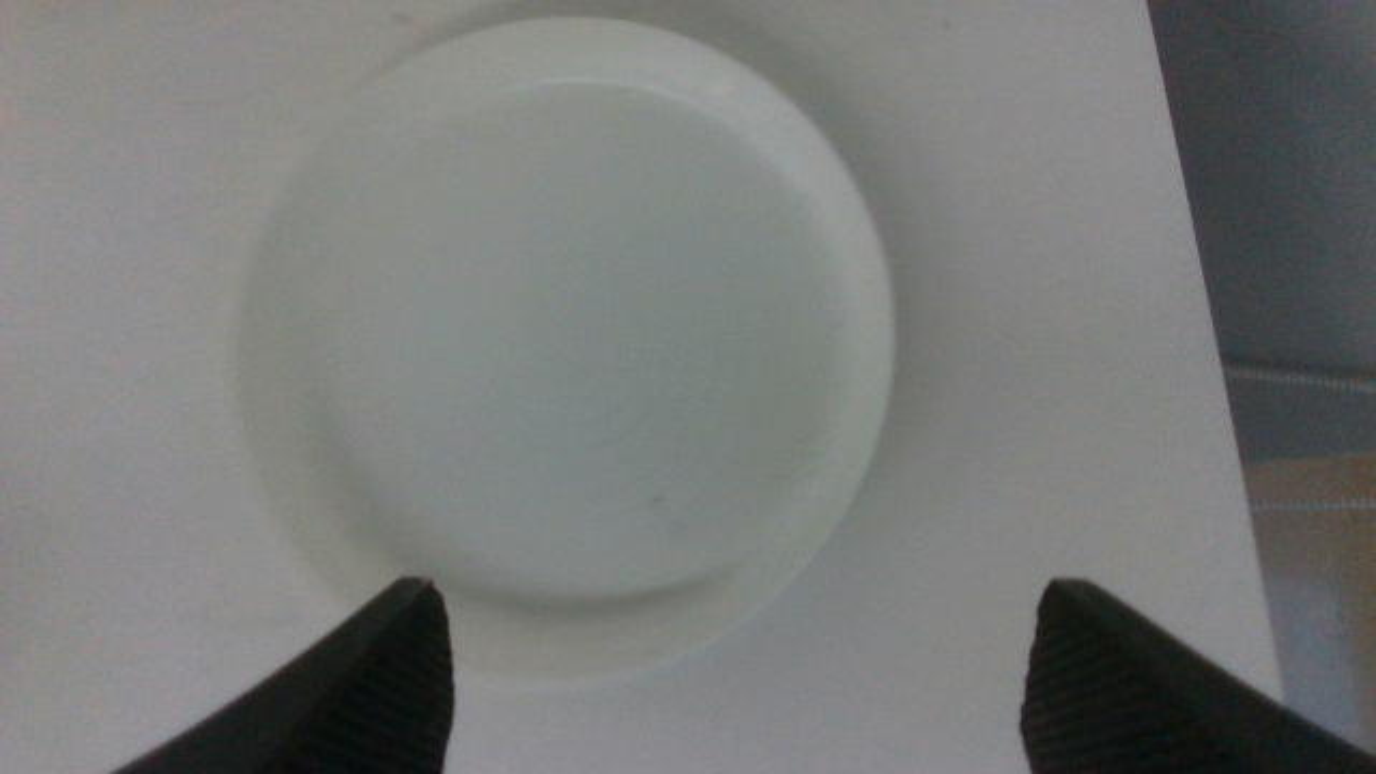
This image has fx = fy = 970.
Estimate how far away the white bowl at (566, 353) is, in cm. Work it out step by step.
Actual size ~ 18.6 cm
Edge pixels: (296, 181), (842, 515)
Size in the image = sqrt((842 - 296)**2 + (515 - 181)**2) = 640 px
Distance = focal length * actual size / size in the image = 970 * 18.6 / 640 = 28.2 cm
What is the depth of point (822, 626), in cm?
27.6
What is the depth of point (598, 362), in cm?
28.8
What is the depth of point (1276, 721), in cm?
8.3
